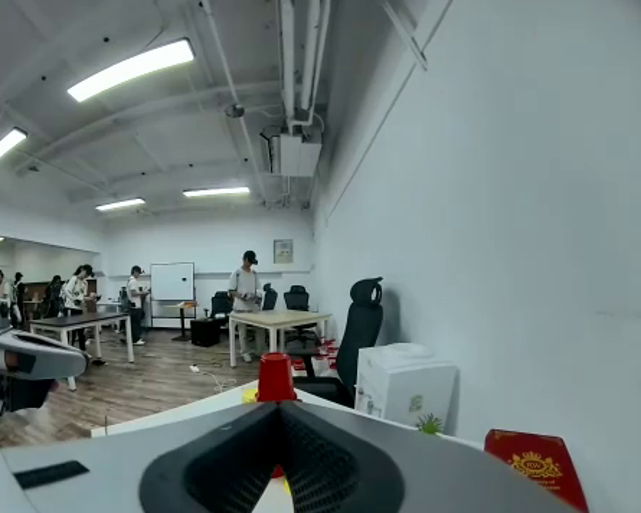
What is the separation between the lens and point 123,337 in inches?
129.88

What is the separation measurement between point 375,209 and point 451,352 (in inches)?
43.38

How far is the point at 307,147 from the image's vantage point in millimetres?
2730

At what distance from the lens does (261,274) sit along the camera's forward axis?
488.0cm

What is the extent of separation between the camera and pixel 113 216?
4.486 meters

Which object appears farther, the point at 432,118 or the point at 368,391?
the point at 432,118

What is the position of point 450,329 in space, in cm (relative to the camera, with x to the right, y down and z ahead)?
(50.9, 26.1, 77.6)

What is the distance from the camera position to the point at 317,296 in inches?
168.64

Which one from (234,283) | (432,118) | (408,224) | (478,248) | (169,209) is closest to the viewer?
(478,248)

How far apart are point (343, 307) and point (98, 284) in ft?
21.639

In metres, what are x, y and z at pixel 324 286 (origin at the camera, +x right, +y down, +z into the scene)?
(0.075, 0.472, 3.526)

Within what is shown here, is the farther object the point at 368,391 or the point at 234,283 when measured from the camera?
the point at 234,283

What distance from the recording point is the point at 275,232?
509.2 centimetres

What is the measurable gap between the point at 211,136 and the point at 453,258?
11.828 feet

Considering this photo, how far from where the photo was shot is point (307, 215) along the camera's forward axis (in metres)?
5.262

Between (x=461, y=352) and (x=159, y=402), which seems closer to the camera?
(x=461, y=352)

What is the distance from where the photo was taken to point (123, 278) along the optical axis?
4356 mm

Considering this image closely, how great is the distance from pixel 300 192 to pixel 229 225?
1.842 meters

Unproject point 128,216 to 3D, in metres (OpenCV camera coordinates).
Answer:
(-5.039, -1.291, 4.590)

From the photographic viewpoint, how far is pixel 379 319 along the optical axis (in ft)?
3.407

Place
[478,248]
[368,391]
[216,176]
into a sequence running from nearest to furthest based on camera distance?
1. [478,248]
2. [368,391]
3. [216,176]

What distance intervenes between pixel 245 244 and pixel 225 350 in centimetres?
255.8

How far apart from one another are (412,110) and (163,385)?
10.522ft
